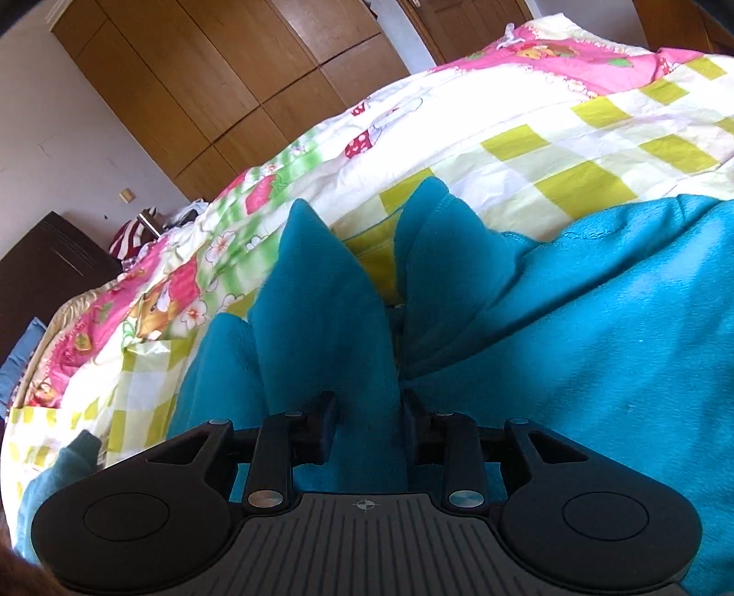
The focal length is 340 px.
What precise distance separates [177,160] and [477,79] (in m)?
2.212

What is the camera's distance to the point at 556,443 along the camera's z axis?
2.88 inches

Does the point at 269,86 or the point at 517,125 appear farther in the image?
the point at 269,86

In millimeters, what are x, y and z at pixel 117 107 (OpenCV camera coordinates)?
(-1674, -1394, 1495)

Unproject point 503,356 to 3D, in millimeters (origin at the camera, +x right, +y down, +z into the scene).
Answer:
(54, 16, 129)

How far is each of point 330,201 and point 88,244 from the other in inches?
57.27

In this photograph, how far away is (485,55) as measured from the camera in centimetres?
56.3

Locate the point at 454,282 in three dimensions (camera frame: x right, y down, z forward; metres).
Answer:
(0.036, -0.014, 0.141)

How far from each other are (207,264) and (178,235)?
0.689m

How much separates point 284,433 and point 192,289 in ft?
1.527

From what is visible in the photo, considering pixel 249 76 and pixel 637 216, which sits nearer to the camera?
pixel 637 216

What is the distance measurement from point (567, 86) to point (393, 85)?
2.334ft

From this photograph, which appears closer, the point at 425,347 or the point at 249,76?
the point at 425,347

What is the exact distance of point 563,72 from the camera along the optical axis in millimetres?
264

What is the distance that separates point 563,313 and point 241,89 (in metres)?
2.135

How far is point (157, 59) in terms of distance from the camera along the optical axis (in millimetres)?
1337

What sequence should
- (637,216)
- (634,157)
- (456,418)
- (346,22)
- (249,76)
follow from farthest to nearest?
(249,76) > (346,22) > (634,157) > (637,216) > (456,418)

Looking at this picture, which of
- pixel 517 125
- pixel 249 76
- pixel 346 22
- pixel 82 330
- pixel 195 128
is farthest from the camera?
pixel 195 128

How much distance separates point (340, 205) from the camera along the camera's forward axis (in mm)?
349

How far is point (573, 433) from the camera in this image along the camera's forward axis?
0.103 meters

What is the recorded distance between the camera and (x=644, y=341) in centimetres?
9.7

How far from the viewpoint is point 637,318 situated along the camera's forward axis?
0.329 feet

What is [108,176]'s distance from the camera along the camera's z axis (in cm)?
144.0
